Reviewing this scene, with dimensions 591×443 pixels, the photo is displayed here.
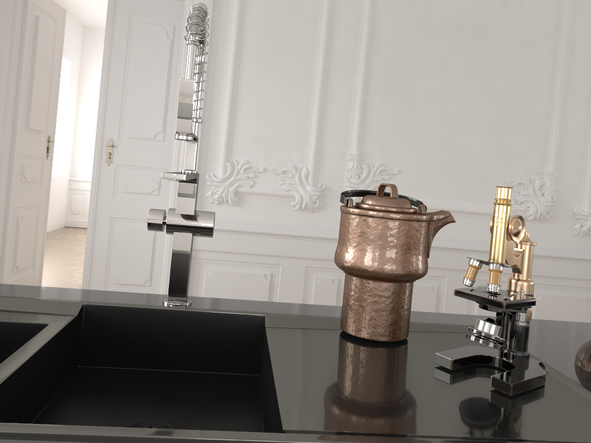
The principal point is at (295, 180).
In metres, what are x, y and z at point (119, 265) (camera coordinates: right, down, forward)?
(-1.33, 0.64, 3.86)

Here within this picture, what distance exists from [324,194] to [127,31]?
1.94 metres

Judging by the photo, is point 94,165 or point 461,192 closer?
point 461,192

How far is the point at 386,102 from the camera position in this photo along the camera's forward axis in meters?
3.50

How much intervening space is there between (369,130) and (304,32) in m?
0.79

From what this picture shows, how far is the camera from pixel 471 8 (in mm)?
3551

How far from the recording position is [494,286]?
0.74 metres

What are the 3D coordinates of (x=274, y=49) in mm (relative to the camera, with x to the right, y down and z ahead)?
(-141, -877, 3404)

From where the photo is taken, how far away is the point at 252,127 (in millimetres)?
3397

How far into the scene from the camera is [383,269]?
88 centimetres

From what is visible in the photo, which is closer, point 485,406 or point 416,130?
point 485,406

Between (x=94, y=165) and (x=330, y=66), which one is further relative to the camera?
(x=94, y=165)

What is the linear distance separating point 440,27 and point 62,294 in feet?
10.4

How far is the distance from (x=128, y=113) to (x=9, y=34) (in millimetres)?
951

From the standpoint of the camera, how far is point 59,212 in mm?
7958

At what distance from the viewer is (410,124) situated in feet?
11.5

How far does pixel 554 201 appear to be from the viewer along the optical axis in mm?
3647

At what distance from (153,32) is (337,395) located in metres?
3.65

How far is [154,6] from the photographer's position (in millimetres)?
3859

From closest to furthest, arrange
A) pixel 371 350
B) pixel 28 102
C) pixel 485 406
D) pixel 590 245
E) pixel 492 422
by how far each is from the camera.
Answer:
1. pixel 492 422
2. pixel 485 406
3. pixel 371 350
4. pixel 590 245
5. pixel 28 102

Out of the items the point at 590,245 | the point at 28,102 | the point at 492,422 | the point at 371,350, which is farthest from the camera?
the point at 28,102

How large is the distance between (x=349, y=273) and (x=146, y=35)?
341 cm

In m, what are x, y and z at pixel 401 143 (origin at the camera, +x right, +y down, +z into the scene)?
(0.73, -0.25, 3.51)
